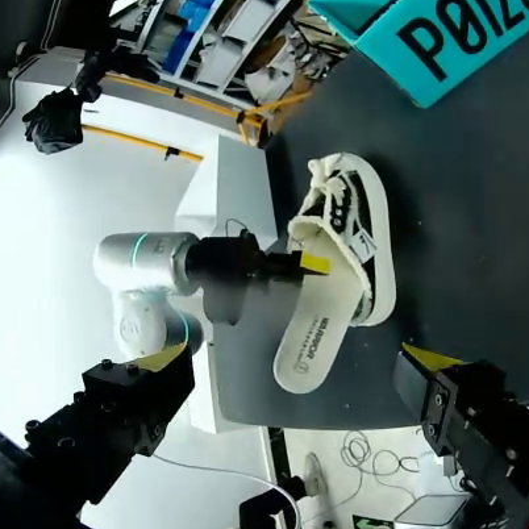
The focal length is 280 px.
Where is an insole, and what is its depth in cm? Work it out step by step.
Position in the image: (328, 302)
Opposite edges: (296, 309), (349, 322)
Size in pixels = √((349 - 296)² + (322 - 309)²) = 55 px
True size ≈ 6.4 cm
Depth = focal length × true size / size in pixels = 280 × 6.4 / 55 = 32.6 cm
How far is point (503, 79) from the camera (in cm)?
22.8
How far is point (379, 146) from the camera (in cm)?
39.8
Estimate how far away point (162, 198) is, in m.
1.75
